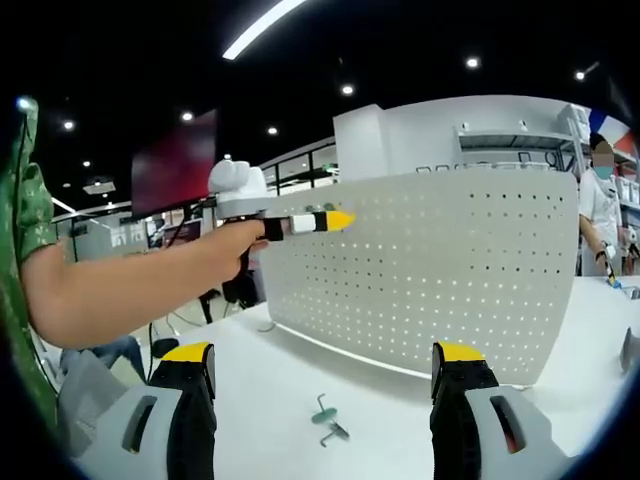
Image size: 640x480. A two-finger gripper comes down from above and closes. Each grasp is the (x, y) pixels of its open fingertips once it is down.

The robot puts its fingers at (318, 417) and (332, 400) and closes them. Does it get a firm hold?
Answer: Yes

